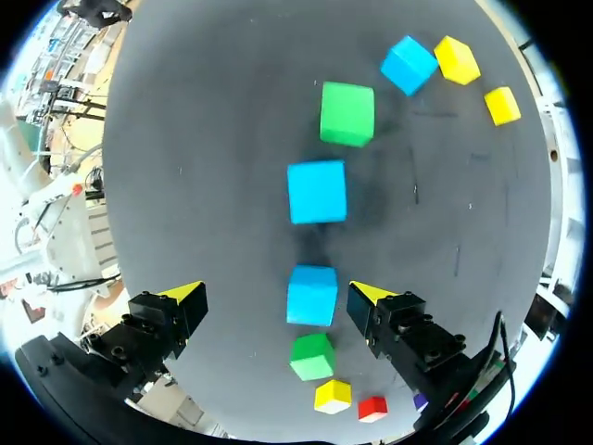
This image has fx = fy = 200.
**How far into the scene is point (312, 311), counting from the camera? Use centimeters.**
Depth: 11.2 cm.

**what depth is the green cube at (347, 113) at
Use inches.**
3.6 in.

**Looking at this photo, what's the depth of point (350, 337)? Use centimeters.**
That's 14.2 cm.

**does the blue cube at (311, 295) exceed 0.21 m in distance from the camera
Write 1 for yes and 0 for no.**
0

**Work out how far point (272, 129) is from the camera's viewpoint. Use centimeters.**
Approximately 12.8 cm.

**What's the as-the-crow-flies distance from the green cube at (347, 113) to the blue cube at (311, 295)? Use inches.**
~4.2 in

